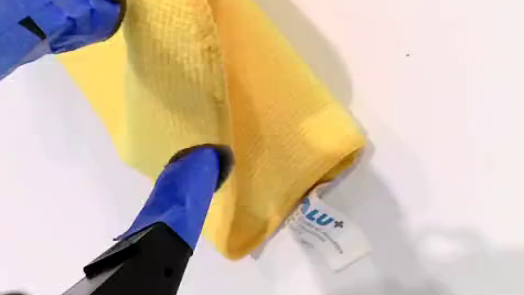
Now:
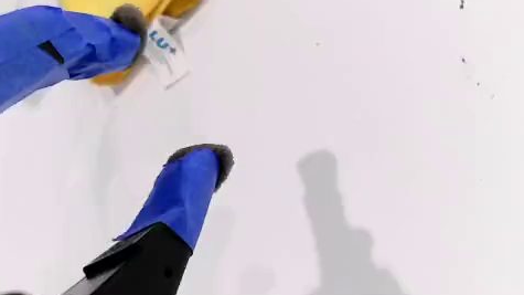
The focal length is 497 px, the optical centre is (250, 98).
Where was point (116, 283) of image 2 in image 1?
on the gripper
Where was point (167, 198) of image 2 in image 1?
on the gripper
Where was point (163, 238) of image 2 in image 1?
on the gripper
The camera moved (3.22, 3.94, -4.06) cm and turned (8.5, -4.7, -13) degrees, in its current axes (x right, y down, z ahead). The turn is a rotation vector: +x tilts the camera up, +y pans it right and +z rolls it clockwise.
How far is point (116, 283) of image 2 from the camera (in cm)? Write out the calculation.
Same point in image 1: it moves with the camera, so can't triangulate
Depth ≈ 8.3 cm
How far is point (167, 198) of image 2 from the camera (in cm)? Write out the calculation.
Same point in image 1: it moves with the camera, so can't triangulate
Depth ≈ 11.1 cm
